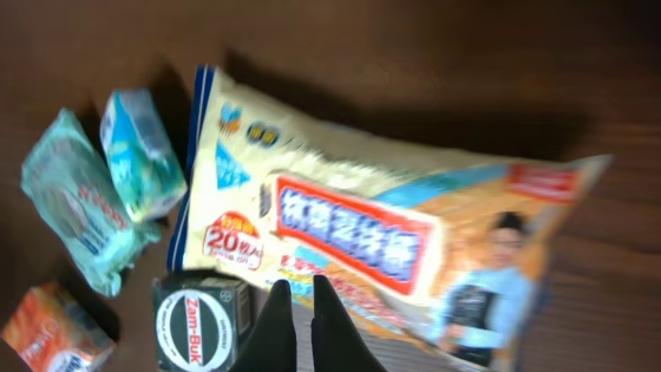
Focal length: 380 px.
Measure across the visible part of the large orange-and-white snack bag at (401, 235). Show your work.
Actual size ≈ 19.3 cm
Opposite edges: (192, 188), (544, 268)
Apparent size = √((544 − 192)² + (268 − 188)²) = 361 px
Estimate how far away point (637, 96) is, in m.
0.198
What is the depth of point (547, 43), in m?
0.209
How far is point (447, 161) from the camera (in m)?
0.180
